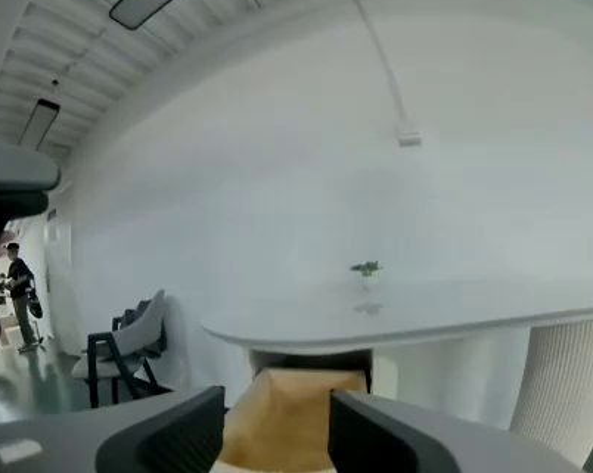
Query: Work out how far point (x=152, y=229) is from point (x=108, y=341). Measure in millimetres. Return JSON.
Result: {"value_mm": 730}
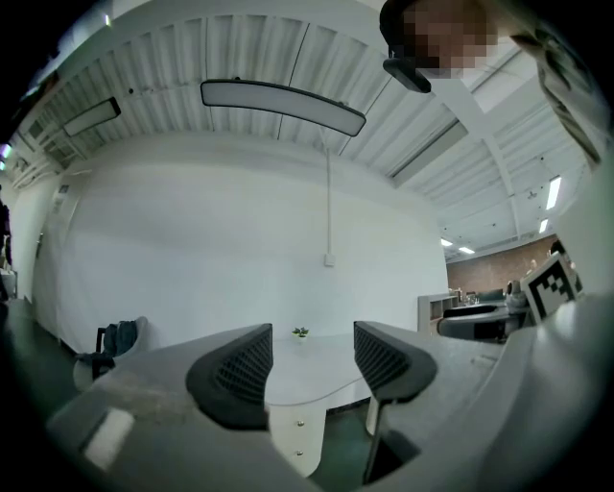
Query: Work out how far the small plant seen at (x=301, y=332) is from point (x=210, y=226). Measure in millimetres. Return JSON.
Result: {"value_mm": 949}
